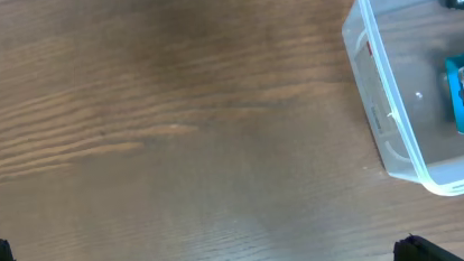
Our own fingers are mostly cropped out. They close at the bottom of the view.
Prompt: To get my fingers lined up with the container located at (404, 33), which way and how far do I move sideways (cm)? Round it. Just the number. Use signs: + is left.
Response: -19

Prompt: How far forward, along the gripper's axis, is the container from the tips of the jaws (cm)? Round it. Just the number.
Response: 31

